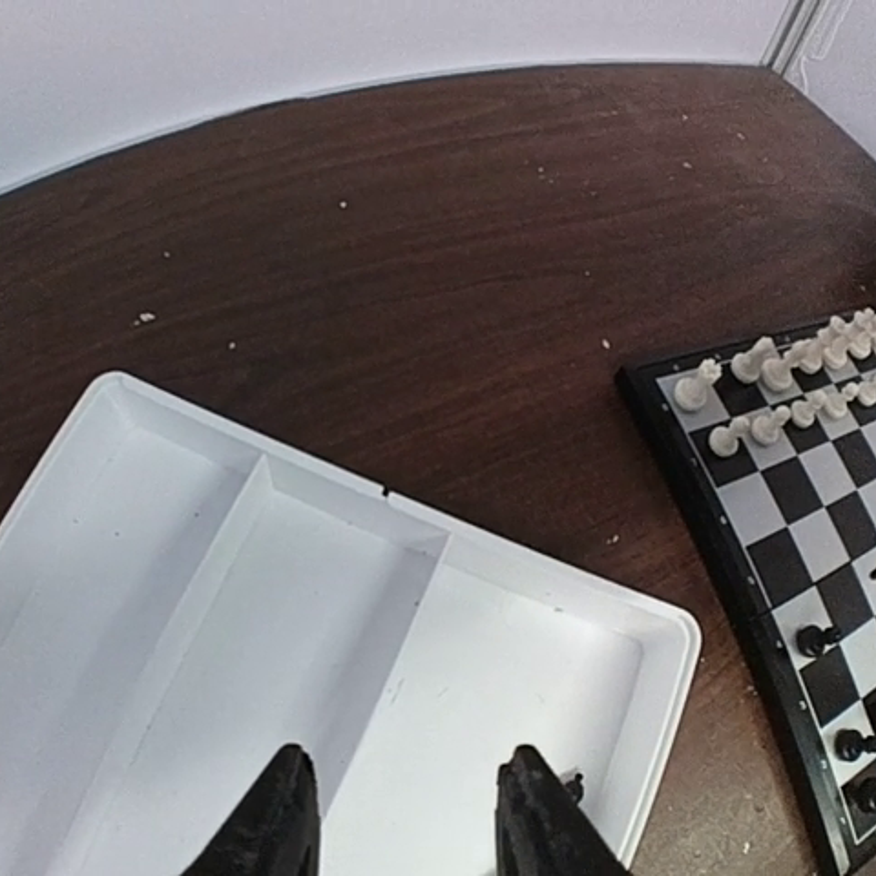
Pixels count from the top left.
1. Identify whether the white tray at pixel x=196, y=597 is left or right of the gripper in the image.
left
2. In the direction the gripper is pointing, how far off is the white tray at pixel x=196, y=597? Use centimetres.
11.9
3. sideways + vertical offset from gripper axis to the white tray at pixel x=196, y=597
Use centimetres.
left: 8.2, down: 5.6
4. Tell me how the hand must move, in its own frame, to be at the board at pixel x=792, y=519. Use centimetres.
right: 19.4, down: 5.2, forward: 16.7
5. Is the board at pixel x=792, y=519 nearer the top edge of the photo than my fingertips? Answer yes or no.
yes
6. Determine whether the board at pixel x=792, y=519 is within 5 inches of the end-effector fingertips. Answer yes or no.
no
